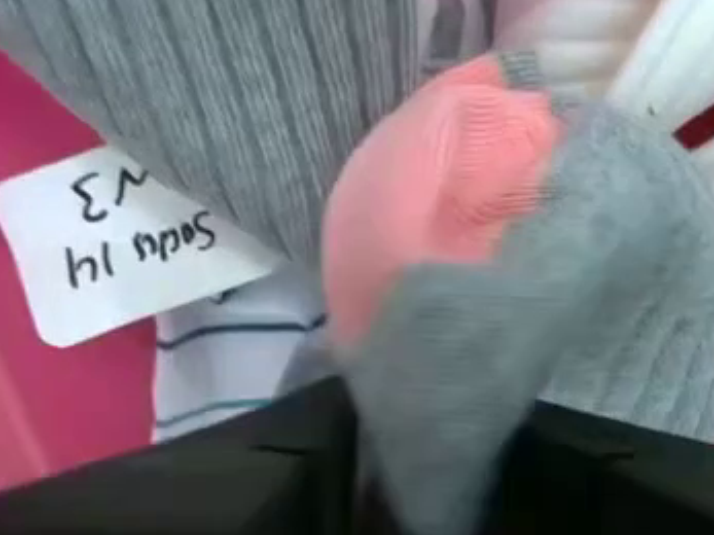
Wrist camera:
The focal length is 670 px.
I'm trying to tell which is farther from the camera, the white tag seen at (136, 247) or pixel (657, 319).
the white tag seen at (136, 247)

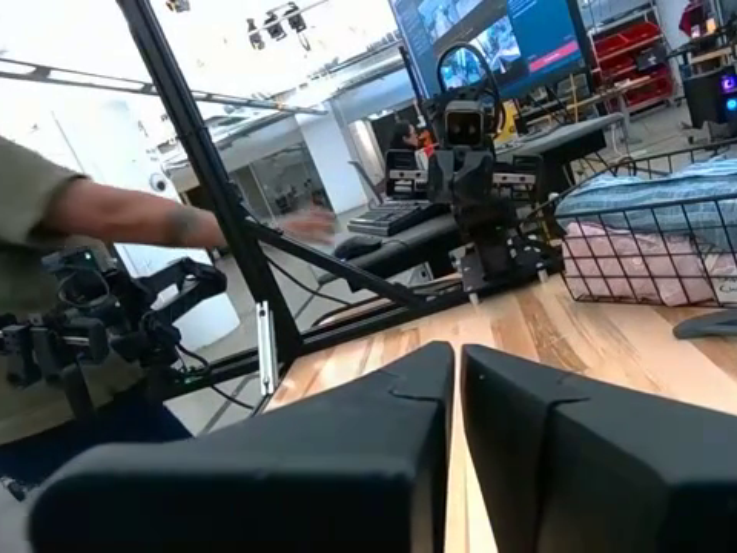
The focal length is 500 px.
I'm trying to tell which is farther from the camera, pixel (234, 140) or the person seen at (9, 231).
pixel (234, 140)

